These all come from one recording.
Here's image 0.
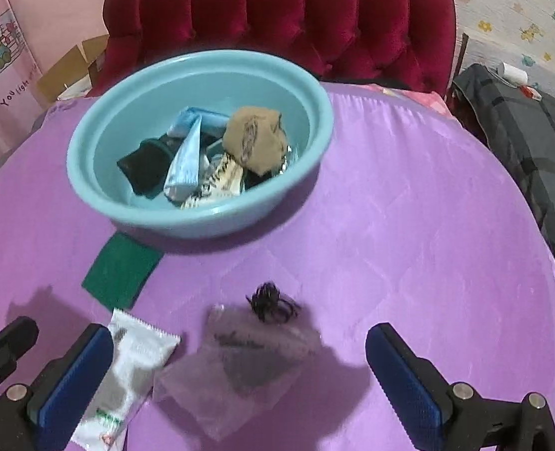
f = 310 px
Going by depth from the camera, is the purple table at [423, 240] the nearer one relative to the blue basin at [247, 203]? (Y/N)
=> N
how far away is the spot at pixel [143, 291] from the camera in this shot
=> Relative to the camera, the spot at pixel [143, 291] sits at a depth of 0.273 metres.
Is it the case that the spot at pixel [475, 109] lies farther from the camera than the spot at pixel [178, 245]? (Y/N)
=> Y
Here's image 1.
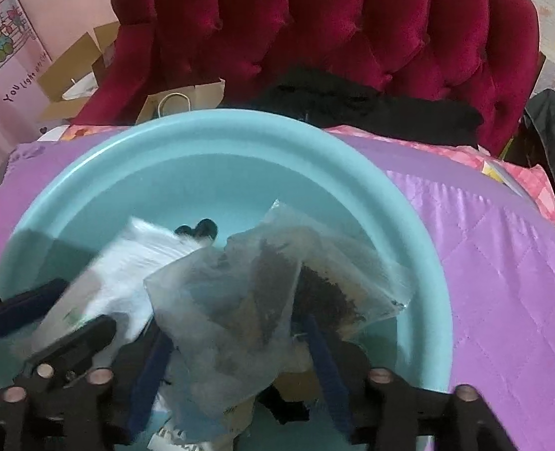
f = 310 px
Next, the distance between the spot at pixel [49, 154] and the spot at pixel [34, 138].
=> The distance from the spot at pixel [49, 154] to the spot at pixel [34, 138] is 1.018 metres.
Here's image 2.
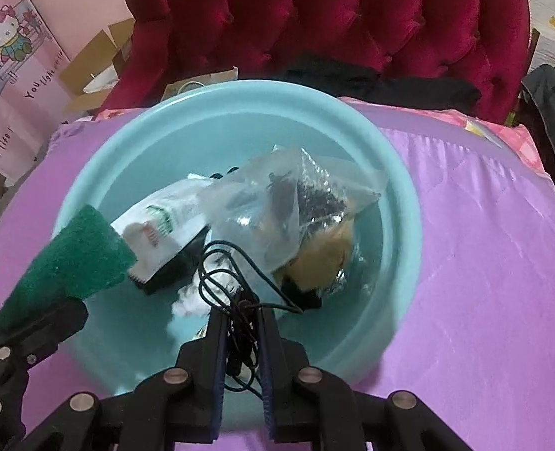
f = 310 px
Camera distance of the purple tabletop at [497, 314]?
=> In this image, the depth of the purple tabletop at [497, 314] is roughly 0.215 metres.
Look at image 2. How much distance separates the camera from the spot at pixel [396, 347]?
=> Relative to the camera, the spot at pixel [396, 347] sits at a depth of 0.222 metres.
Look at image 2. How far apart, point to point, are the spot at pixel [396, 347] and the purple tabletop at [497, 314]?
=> The vector from the spot at pixel [396, 347] to the purple tabletop at [497, 314] has a length of 0.104 metres.
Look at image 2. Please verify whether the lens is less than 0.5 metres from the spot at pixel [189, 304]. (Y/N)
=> Y
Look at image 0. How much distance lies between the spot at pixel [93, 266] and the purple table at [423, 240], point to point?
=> Measured point to point, the spot at pixel [93, 266] and the purple table at [423, 240] are 0.343 metres apart.
